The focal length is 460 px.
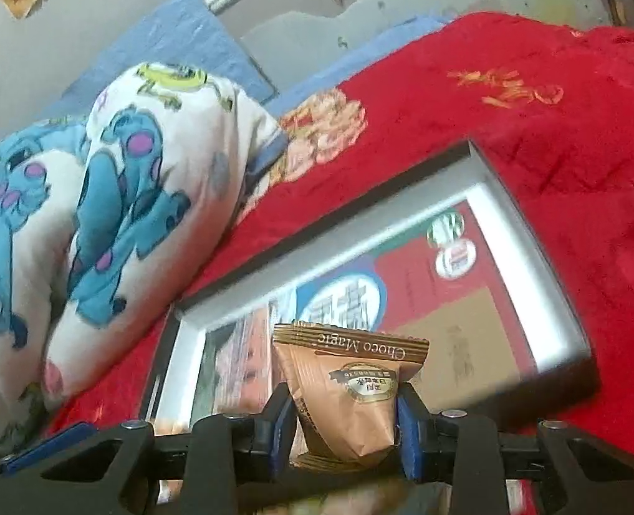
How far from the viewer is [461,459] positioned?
0.07 m

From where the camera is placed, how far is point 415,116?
515 mm

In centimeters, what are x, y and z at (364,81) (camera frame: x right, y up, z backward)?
(7.5, 29.2, -73.1)

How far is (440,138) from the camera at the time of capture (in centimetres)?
44.0

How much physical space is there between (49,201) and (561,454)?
626 mm

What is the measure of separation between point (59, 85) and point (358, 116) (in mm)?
1011

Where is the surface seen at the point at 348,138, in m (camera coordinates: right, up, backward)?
(0.040, 0.155, -0.588)

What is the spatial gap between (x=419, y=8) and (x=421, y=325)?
3.822 ft

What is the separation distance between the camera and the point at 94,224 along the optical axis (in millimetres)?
526

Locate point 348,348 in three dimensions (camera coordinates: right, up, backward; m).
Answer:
(0.009, -0.027, -0.137)

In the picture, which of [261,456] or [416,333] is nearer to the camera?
[261,456]

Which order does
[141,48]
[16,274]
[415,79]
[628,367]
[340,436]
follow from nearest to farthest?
[340,436] → [628,367] → [16,274] → [415,79] → [141,48]

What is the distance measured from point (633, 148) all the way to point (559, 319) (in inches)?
5.35

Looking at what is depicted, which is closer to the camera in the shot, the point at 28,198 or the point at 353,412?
the point at 353,412

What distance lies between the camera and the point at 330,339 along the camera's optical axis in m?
0.14

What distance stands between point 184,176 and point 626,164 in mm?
457

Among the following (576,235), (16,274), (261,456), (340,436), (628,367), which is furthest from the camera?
(16,274)

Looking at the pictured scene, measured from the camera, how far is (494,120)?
0.40 metres

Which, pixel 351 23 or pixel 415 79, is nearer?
pixel 415 79

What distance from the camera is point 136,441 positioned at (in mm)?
79

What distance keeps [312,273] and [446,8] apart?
3.654 ft

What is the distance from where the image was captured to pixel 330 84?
2.948 ft

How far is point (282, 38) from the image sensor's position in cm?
117.0
